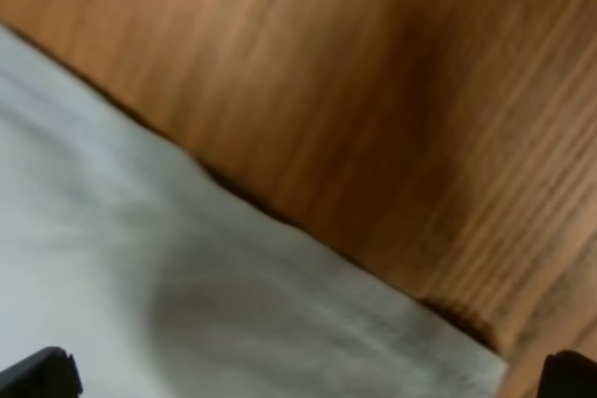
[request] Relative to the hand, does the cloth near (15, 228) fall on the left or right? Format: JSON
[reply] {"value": "left"}
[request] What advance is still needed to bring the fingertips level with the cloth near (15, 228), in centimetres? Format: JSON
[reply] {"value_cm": 4.8}
